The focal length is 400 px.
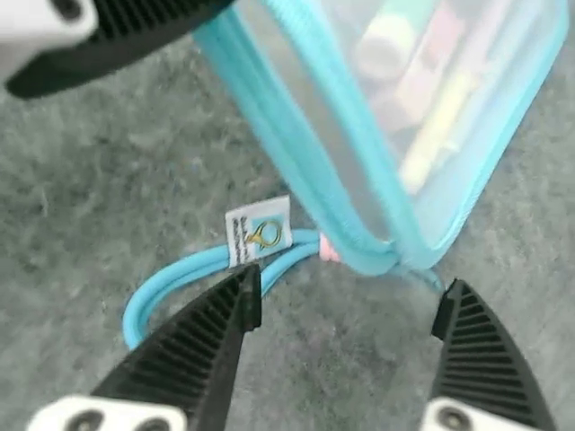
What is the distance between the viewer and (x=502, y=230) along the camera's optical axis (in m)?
0.223

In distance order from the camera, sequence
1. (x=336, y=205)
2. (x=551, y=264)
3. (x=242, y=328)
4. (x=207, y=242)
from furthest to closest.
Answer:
(x=551, y=264) > (x=207, y=242) > (x=336, y=205) > (x=242, y=328)

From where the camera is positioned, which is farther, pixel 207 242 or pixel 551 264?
pixel 551 264

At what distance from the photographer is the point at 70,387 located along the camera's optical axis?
0.163 meters

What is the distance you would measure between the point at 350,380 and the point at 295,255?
0.212 ft

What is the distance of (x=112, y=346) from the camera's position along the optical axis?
0.168 metres

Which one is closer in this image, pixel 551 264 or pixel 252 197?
pixel 252 197

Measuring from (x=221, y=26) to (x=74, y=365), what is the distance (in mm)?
141

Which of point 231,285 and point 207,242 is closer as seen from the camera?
point 231,285

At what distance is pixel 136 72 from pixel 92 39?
0.091 meters

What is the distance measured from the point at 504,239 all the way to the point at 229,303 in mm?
171

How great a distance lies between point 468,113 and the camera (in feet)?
0.734

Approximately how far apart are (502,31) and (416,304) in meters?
0.168

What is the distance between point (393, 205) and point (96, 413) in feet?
0.372

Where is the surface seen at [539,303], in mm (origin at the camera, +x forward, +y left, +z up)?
(224, -134, -48)

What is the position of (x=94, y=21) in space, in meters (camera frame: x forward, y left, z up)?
(0.099, 0.049, 0.047)

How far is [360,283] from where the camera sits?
19.8 cm

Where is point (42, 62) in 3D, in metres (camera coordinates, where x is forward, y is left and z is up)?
(0.087, 0.054, 0.033)

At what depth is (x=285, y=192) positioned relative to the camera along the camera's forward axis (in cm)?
19.1

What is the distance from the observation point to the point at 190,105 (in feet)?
0.604

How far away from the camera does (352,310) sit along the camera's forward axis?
19.5cm

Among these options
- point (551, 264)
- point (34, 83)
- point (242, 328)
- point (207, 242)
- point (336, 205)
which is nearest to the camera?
point (34, 83)

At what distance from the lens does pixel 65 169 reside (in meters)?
0.169
